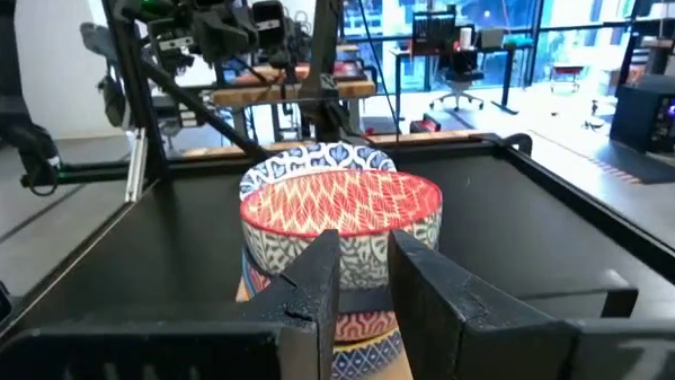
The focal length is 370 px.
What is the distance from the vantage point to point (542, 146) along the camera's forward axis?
3580 mm

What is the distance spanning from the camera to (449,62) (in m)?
4.746

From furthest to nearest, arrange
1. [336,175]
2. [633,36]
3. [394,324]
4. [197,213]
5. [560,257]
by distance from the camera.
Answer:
[633,36], [197,213], [560,257], [336,175], [394,324]

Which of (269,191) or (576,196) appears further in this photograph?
(576,196)

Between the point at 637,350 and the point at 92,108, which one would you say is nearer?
the point at 637,350

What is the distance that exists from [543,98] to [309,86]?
546.2cm

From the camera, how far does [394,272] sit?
97 mm

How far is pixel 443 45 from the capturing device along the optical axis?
4.608 meters

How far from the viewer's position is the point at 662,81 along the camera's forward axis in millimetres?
3337

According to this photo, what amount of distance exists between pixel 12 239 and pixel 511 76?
558.2 cm

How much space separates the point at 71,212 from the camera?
3.037 m

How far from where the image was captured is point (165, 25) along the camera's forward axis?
442 mm

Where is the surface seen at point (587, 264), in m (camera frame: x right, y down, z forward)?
(0.310, 0.092, 0.452)

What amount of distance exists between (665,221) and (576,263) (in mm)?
2424

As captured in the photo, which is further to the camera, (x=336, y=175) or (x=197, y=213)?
(x=197, y=213)

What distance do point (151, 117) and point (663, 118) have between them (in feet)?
13.085

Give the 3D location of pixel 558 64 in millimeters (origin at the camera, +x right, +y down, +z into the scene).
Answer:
(2956, -1675, 4863)

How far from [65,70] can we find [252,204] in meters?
5.359

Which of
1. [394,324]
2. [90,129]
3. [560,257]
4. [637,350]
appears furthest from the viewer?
[90,129]

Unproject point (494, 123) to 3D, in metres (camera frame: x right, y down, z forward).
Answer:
(1.844, -0.784, 4.305)

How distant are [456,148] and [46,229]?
3188 mm

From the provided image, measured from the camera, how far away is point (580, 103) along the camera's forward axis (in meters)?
4.835

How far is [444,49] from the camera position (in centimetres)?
461.7
